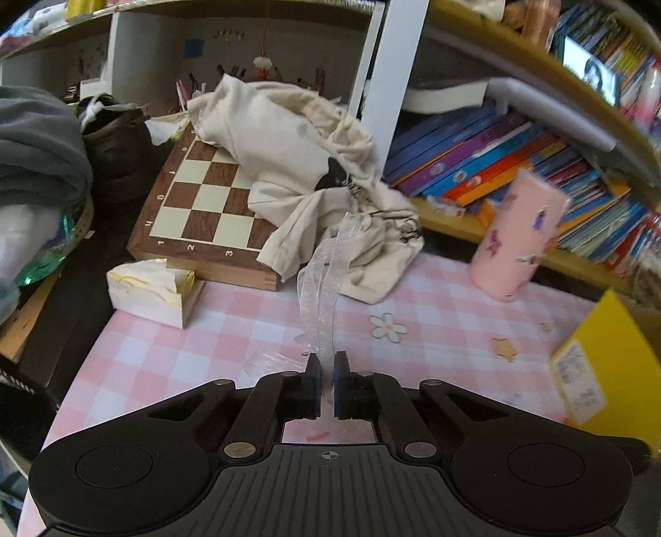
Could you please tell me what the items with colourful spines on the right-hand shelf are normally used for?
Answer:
Reading.
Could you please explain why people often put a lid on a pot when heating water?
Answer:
A lid keeps the heat in, so the water boils sooner.
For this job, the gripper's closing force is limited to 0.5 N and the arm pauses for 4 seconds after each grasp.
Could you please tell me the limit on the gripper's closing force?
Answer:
0.5 N.
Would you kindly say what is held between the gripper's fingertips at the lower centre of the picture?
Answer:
It is a sheer white ribbon.
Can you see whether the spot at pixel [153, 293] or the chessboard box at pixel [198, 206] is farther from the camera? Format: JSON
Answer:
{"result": "chessboard box"}
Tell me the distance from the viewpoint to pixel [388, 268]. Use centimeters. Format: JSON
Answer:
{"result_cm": 32.5}
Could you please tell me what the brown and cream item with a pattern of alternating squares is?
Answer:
It is a wooden chessboard box.
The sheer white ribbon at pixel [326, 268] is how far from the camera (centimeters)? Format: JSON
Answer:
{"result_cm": 12.9}
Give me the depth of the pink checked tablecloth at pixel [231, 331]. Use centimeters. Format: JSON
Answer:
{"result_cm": 24.8}
